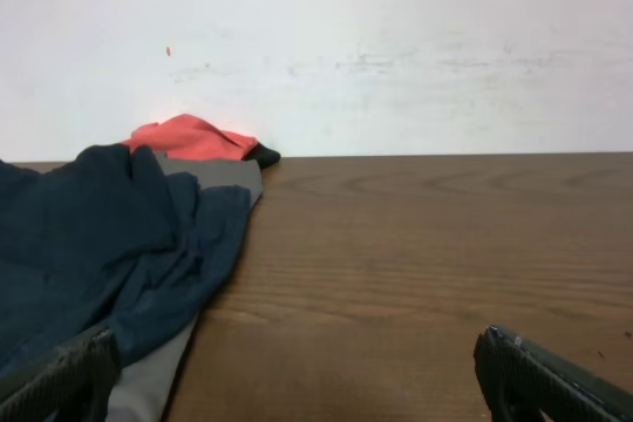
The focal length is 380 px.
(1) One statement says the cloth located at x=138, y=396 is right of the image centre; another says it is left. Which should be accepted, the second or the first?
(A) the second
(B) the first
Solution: A
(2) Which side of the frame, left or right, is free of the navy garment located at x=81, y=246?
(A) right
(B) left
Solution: A
